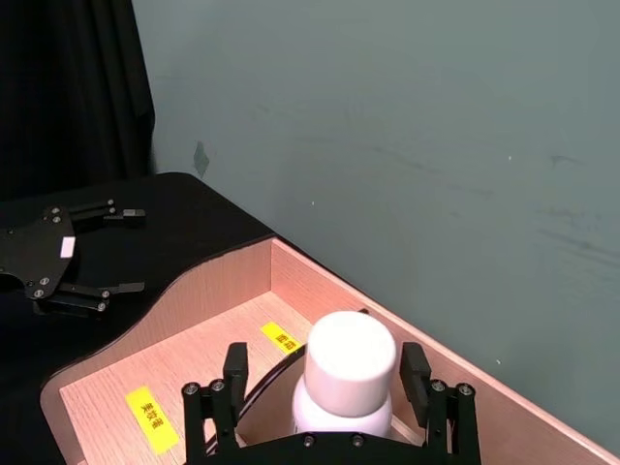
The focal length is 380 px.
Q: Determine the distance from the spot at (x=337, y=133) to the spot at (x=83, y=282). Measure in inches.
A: 14.4
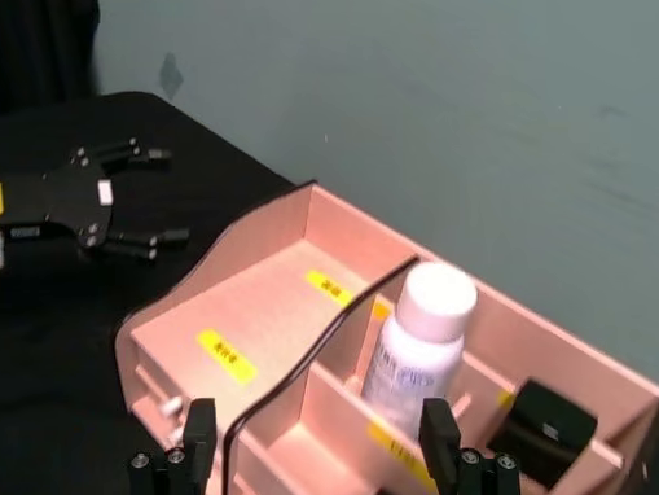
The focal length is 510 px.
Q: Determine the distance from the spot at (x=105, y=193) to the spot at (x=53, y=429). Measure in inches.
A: 7.0
